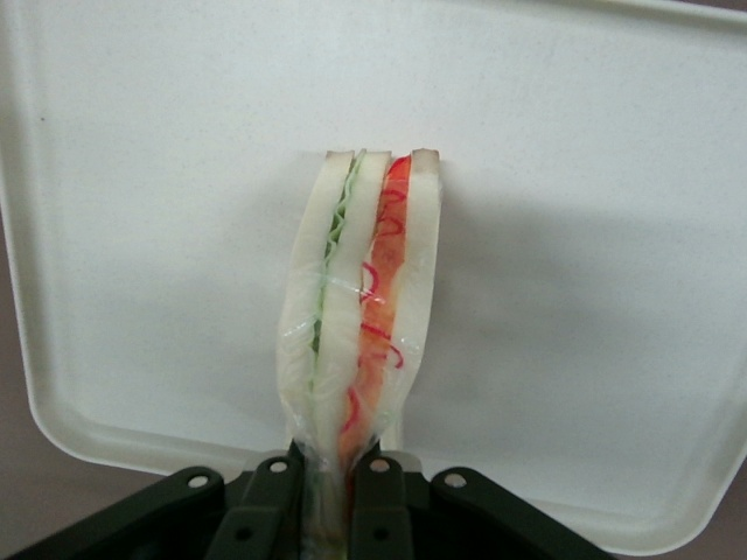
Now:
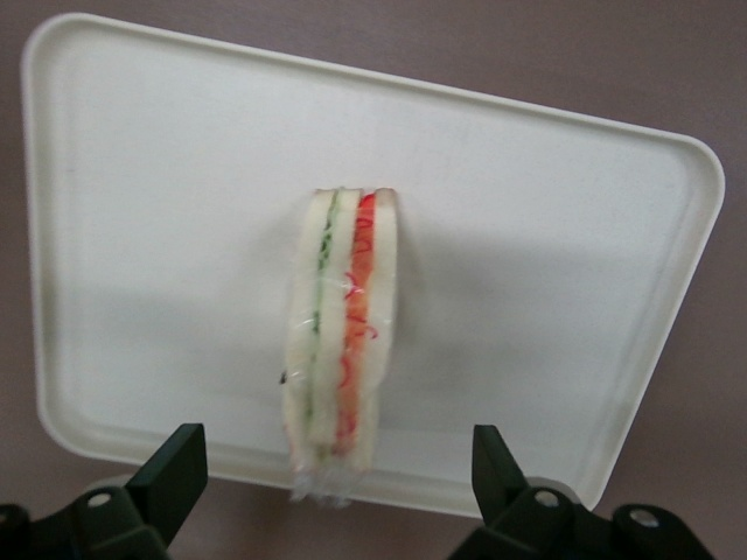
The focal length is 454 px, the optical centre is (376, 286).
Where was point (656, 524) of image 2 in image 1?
on the gripper
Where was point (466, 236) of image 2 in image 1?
[546, 193]
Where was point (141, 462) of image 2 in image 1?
[149, 470]
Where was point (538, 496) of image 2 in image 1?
on the gripper
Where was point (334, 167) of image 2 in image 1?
[373, 104]
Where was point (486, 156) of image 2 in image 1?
[578, 83]
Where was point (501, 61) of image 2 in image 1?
out of view
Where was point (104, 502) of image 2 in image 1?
on the gripper
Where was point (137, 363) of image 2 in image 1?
[138, 356]
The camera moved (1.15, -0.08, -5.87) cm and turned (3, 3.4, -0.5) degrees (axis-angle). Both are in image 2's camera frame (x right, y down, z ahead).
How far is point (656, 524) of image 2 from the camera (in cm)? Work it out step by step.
Same point in image 1: it moves with the camera, so can't triangulate
Estimated depth ≈ 9.2 cm
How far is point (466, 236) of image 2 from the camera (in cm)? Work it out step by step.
Same point in image 1: (546, 193)
Lens distortion: small
Corrected for the turn = (546, 193) rotated by (-3, -3.4, 0.5) degrees = (515, 220)
Parallax in x = 515 - 466 = 49 px
Pixels from centre = 515 - 376 = 139 px
Depth = (focal length * move right - pixels from centre * move ahead) / parallax = (454 * 1.15 - 139 * (-5.87)) / 49 = (522.1 - (-815.93)) / 49 = 1338.03 / 49 = 27.3 cm
